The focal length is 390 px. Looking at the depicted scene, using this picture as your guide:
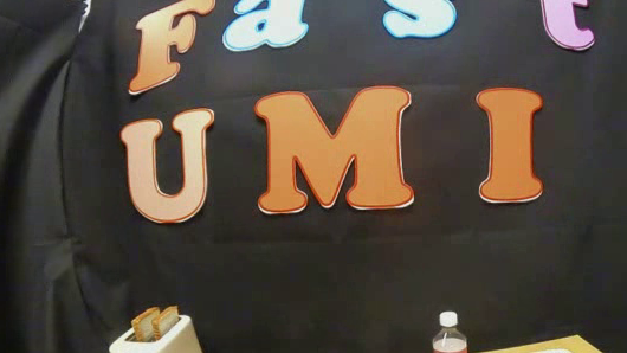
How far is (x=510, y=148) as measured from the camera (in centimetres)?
78.8

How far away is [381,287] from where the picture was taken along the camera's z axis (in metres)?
0.819

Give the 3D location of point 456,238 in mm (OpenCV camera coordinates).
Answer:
(310, 155, 797)

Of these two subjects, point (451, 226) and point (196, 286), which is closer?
point (451, 226)

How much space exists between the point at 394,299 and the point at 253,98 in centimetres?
61.7

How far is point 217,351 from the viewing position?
2.906 ft

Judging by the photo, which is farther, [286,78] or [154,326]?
[286,78]

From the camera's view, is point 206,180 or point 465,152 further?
point 206,180

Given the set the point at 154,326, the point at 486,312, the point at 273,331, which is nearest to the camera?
the point at 154,326

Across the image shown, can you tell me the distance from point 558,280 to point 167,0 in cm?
136.6

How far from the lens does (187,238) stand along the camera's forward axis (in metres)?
0.908

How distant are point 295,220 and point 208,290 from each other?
0.299 m

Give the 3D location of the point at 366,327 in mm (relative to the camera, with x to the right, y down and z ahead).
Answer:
(106, 393, 819)

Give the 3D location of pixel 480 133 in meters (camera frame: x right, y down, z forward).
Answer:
(0.364, -0.119, 0.803)

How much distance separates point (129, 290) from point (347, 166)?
693 millimetres

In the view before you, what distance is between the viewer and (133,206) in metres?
0.935

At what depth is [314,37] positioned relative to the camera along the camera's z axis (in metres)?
0.881

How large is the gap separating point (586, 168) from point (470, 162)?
295mm

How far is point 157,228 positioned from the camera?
92.1cm

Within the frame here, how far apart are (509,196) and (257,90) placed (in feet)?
2.112

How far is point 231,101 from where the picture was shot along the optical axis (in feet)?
2.962

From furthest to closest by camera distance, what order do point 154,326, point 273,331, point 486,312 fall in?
1. point 273,331
2. point 486,312
3. point 154,326

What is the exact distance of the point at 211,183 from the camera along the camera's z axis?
0.902 m
